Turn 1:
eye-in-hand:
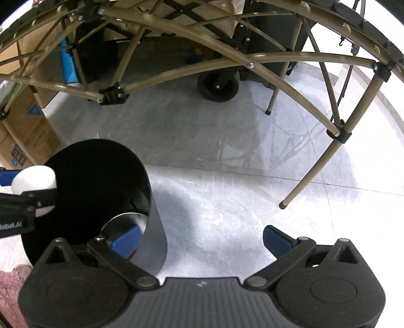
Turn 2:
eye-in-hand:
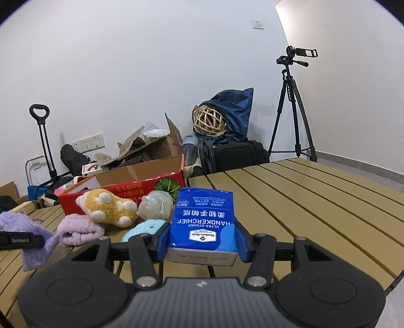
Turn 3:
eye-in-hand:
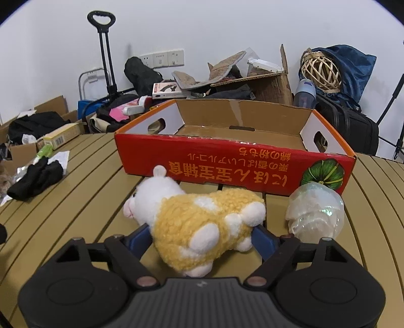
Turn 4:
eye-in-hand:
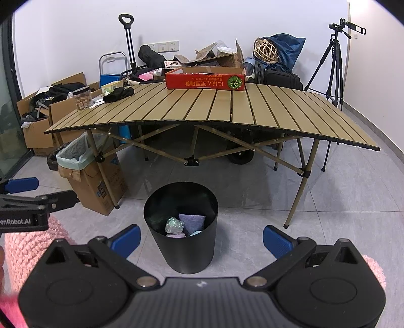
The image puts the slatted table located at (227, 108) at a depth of fifty-one centimetres.
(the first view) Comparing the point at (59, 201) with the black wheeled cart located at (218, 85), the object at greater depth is the black wheeled cart located at (218, 85).
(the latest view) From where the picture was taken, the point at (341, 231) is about seventy-one centimetres away.
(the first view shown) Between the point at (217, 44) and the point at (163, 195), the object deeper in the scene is the point at (163, 195).
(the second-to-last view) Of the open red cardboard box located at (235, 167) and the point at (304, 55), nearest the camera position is the open red cardboard box located at (235, 167).
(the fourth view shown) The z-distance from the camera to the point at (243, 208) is eighty-seven centimetres.
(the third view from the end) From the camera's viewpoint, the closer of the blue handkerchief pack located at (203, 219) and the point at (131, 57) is the blue handkerchief pack located at (203, 219).
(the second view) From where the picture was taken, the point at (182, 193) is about sixteen centimetres away.
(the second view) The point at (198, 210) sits fourteen centimetres from the camera.
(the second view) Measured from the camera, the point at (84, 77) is ninety-two centimetres away.
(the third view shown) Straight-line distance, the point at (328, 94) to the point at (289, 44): thirty-two centimetres.
